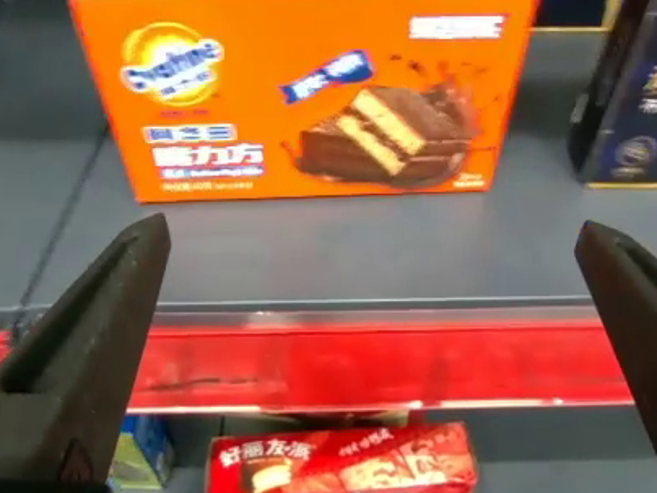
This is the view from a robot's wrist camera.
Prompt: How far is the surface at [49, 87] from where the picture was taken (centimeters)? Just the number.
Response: 34.5

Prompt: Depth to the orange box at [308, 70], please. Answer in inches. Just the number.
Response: 8.5

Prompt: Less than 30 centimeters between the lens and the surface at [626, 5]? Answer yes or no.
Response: yes

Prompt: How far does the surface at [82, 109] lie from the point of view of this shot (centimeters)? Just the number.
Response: 32.5

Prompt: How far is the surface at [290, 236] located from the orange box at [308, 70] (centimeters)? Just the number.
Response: 7.4

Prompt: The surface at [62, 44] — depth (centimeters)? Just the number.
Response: 38.1

